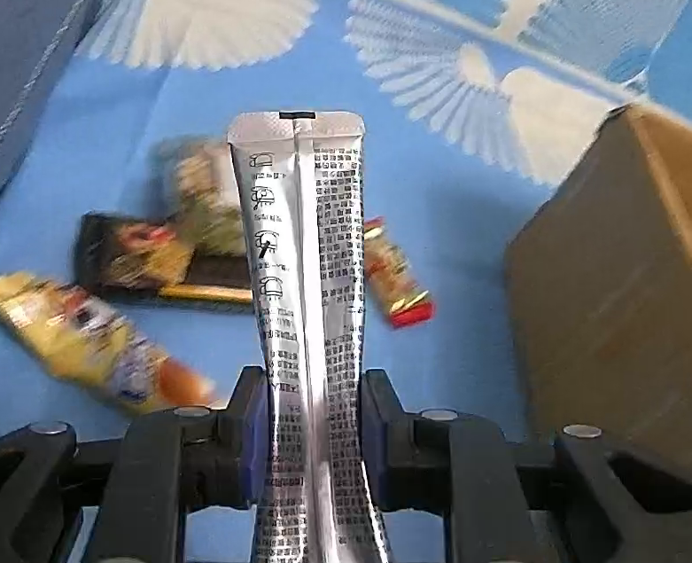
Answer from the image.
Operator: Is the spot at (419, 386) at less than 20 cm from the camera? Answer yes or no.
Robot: no
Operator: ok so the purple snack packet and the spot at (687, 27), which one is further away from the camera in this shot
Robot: I don't see any purple snack packet in this image.
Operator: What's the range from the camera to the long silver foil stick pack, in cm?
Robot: 16 cm
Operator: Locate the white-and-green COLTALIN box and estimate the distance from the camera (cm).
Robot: I can't find the white-and-green COLTALIN box in this picture.
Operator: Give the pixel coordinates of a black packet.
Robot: (151, 262)
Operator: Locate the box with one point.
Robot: (602, 306)
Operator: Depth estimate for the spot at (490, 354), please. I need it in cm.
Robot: 35 cm
